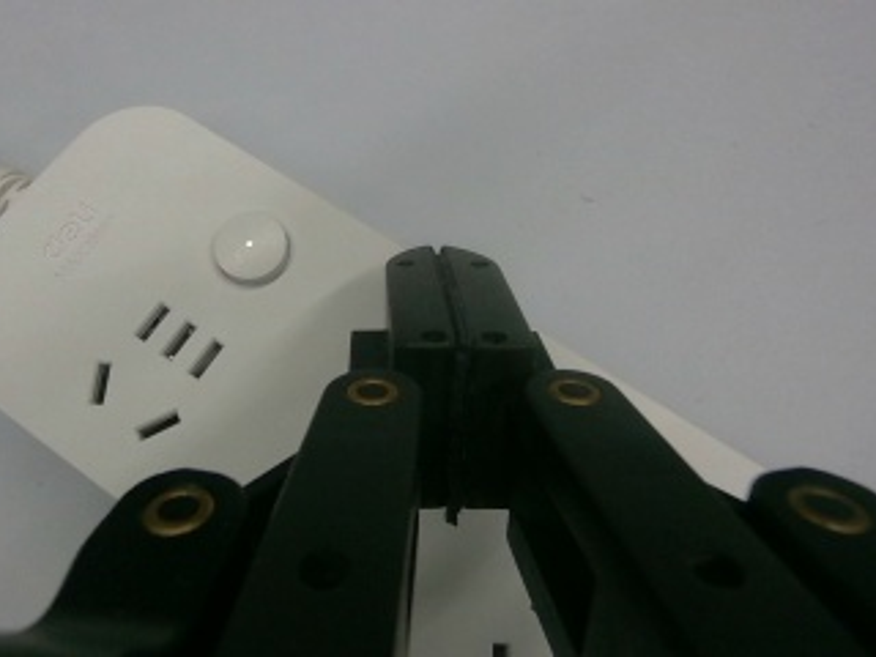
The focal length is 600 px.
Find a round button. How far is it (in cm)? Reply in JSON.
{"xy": [250, 242], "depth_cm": 11.4}
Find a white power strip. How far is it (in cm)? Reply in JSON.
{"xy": [165, 288], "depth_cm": 11.3}
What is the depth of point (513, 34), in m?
0.171
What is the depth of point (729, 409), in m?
0.139
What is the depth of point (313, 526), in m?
0.055
